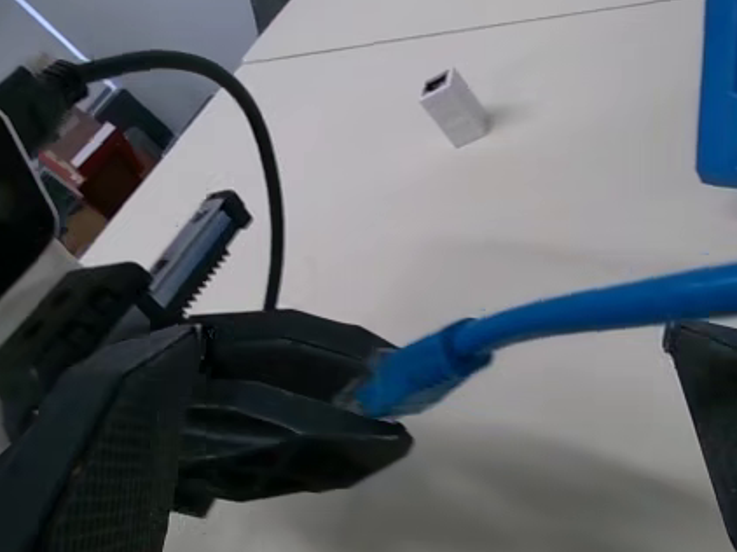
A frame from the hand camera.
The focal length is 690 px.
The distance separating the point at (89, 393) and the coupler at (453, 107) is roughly 11.3 inches.
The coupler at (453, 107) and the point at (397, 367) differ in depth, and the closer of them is the point at (397, 367).
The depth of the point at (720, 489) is 3.5 inches.
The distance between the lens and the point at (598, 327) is 3.2 inches.
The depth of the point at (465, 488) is 8.9 inches.
